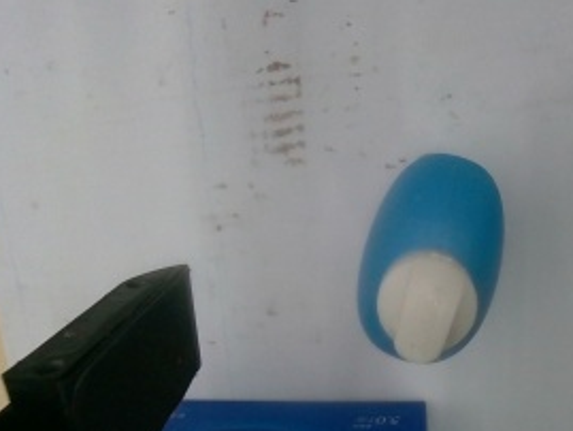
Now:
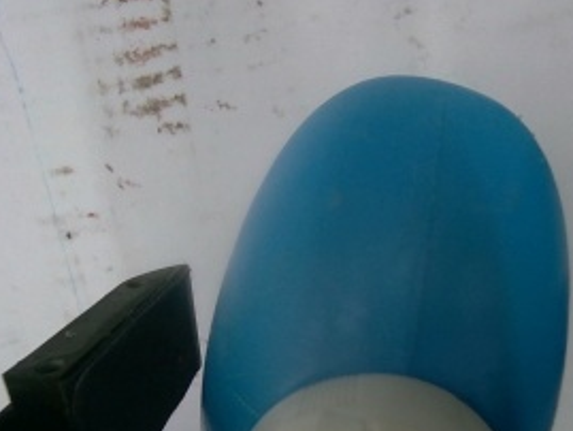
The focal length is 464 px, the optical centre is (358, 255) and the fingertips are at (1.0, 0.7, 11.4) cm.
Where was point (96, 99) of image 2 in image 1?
[248, 142]
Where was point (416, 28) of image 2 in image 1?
[454, 107]
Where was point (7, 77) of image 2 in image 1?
[195, 128]
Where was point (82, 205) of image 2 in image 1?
[229, 209]
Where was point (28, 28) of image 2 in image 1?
[212, 98]
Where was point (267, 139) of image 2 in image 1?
[354, 172]
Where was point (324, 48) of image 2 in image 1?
[395, 116]
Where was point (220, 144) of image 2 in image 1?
[324, 173]
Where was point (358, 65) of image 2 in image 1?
[416, 128]
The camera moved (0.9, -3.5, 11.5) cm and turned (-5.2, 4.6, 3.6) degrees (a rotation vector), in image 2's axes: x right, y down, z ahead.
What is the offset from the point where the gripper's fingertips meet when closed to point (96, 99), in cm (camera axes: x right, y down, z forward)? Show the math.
In image 1: (248, 142)
Lens distortion: small
With the camera's turn undone = (248, 142) rotated by (5.2, -4.6, -3.6) degrees = (196, 102)
Parallax in x = 196 - 96 = 100 px
Pixels from centre = 196 - 358 = -162 px
Depth = (focal length * move right - pixels from centre * move ahead) / parallax = (464 * 0.9 - (-162) * 11.5) / 100 = (417.6 - (-1863)) / 100 = 2280.6 / 100 = 22.8 cm
Right of the camera = (x - centre x) * depth / focal length = (96 - 358) * 22.8 / 464 = -12.9 cm
Down from the camera = (y - centre y) * depth / focal length = (99 - 255) * 22.8 / 464 = -7.7 cm
From the fingertips = (right, down, depth) - fingertips = (-12.9, -7.7, 22.8) - (1.0, 0.7, 11.4) = (-13.9, -8.4, 11.4) cm
Between the fingers? no
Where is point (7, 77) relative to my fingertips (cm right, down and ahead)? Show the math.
In image 1: (195, 128)
Lens distortion: small
With the camera's turn undone = (195, 128) rotated by (5.2, -4.6, -3.6) degrees = (137, 89)
Parallax in x = 137 - 7 = 130 px
Pixels from centre = 137 - 358 = -221 px
Depth = (focal length * move right - pixels from centre * move ahead) / parallax = (464 * 0.9 - (-221) * 11.5) / 130 = (417.6 - (-2541.5)) / 130 = 2959.1 / 130 = 22.8 cm
Right of the camera ~ -17.5 cm
Down from the camera ~ -8.8 cm
From the fingertips = (right, down, depth) - fingertips = (-17.5, -8.8, 22.8) - (1.0, 0.7, 11.4) = (-18.5, -9.5, 11.4) cm
Between the fingers? no
